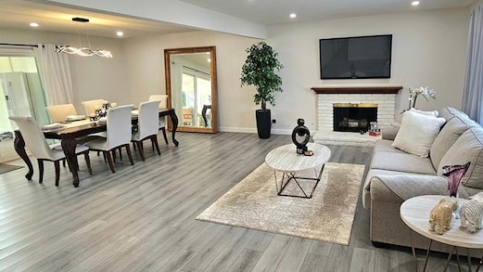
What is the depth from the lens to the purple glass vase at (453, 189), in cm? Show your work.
Edges: (470, 162), (455, 217)
Actual span across the view ≈ 33.5 cm
Span in the image = √((470 - 455)² + (217 - 162)²) = 57 px
Focal length ≈ 280 px
Depth = focal length · actual span / span in the image = 280 · 33.5 / 57 = 164.6 cm
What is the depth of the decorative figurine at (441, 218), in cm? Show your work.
Edges: (449, 197), (435, 233)
Actual span across the view ≈ 20.9 cm
Span in the image = √((449 - 435)² + (233 - 197)²) = 39 px
Depth = focal length · actual span / span in the image = 280 · 20.9 / 39 = 150.1 cm
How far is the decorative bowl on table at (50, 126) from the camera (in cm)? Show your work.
Edges: (41, 129), (61, 125)
Actual span across the view ≈ 29.7 cm
Span in the image = √((61 - 41)² + (129 - 125)²) = 20 px
Depth = focal length · actual span / span in the image = 280 · 29.7 / 20 = 415.8 cm
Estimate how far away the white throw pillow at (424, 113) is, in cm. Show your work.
Edges: (407, 111), (438, 113)
Actual span across the view ≈ 40.8 cm
Span in the image = √((438 - 407)² + (113 - 111)²) = 31 px
Depth = focal length · actual span / span in the image = 280 · 40.8 / 31 = 368.5 cm
